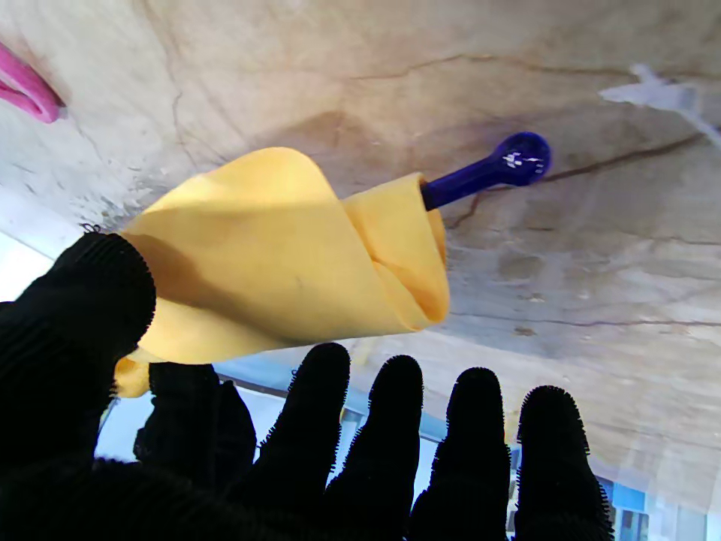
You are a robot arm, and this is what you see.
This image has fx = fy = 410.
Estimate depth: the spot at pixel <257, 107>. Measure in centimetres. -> I'd estimate 11.4 centimetres.
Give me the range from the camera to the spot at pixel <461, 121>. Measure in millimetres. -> Roughly 89 millimetres from the viewpoint.
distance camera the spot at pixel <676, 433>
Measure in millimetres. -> Roughly 197 millimetres from the viewpoint.
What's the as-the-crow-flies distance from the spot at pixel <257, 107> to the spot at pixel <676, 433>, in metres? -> ~0.236 metres
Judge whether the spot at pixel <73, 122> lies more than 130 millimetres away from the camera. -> yep
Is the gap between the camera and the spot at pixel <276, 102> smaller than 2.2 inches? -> nope
